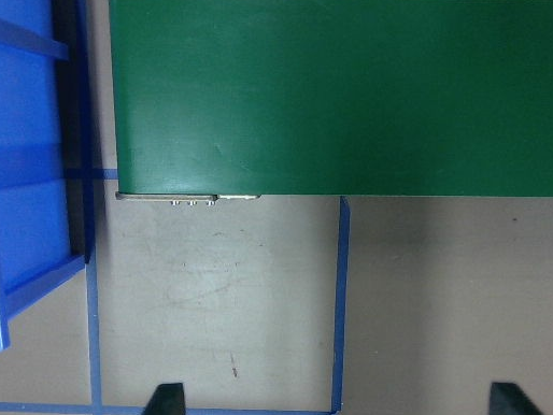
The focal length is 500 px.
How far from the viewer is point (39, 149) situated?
43.0 centimetres

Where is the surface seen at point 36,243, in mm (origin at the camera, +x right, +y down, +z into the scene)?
(-199, 30, 425)

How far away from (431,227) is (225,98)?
0.227 meters

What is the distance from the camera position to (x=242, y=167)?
40.0 centimetres

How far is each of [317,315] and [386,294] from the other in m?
0.071

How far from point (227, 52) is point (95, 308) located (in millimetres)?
282

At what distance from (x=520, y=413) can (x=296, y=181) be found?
0.290 metres

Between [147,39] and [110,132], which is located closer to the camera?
[147,39]

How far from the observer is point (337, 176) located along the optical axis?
15.63 inches

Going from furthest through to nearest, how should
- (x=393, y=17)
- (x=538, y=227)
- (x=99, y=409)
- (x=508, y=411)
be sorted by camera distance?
1. (x=99, y=409)
2. (x=538, y=227)
3. (x=393, y=17)
4. (x=508, y=411)

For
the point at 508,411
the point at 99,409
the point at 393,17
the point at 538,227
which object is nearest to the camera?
the point at 508,411

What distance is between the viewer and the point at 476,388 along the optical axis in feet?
1.607

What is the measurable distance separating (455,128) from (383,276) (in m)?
0.162

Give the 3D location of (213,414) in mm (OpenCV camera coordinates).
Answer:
(-64, 211, 510)

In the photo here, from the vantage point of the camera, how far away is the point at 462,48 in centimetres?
37.6

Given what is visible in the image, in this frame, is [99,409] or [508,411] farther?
[99,409]

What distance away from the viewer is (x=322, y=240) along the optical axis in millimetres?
474

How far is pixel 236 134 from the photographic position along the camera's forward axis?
0.396 m

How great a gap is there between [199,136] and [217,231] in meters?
0.113

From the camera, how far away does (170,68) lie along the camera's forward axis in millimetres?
391

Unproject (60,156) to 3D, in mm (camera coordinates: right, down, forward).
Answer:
(-197, -47, 468)

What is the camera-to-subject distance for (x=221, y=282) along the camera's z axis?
0.487m

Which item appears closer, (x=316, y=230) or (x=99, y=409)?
(x=316, y=230)
